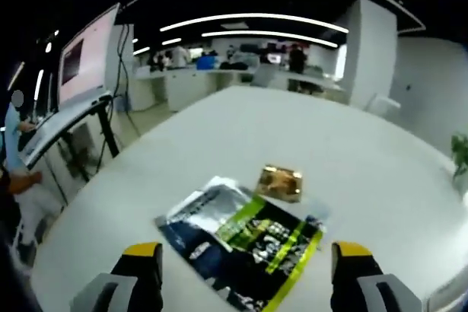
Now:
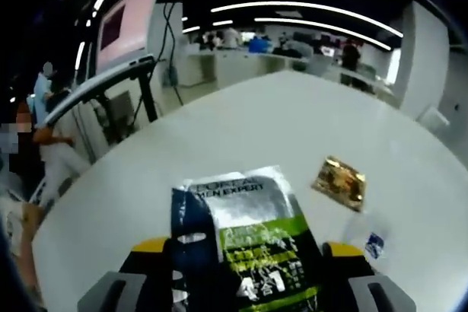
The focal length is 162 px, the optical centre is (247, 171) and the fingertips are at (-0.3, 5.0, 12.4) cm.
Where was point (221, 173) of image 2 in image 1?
[186, 196]
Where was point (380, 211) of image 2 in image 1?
[320, 197]
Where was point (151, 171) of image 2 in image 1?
[126, 202]
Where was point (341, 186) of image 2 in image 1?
[278, 185]
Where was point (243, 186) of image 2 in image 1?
[208, 198]
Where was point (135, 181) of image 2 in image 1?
[114, 212]
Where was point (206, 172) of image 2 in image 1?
[173, 195]
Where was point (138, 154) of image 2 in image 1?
[110, 188]
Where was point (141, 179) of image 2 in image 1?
[119, 210]
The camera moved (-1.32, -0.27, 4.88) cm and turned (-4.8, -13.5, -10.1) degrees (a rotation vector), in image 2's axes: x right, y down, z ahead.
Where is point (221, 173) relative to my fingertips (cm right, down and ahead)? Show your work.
In image 1: (186, 196)
Lens distortion: small
Corrected for the turn = (186, 196) rotated by (4.8, 13.5, 10.1) degrees = (225, 174)
Parallax in x = 225 - 221 = 4 px, too small to triangulate
Depth by eye ≈ 17.7 cm
Right of the camera = (x - centre x) * depth / focal length = (221 - 247) * 17.7 / 162 = -2.8 cm
Down from the camera = (y - centre y) * depth / focal length = (173 - 171) * 17.7 / 162 = 0.2 cm
From the fingertips = (right, down, depth) - fingertips = (-2.8, 0.2, 17.7) - (-0.3, 5.0, 12.4) = (-2.5, -4.8, 5.3) cm
Between the fingers? no
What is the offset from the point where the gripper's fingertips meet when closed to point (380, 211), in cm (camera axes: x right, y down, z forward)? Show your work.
In image 1: (320, 197)
Lens distortion: too large to triangulate
Depth by eye ≈ 13.7 cm
Right of the camera ≈ 15.6 cm
Down from the camera ≈ 4.6 cm
From the fingertips = (right, down, depth) - fingertips = (15.6, 4.6, 13.7) - (-0.3, 5.0, 12.4) = (15.9, -0.4, 1.3) cm
Between the fingers? no
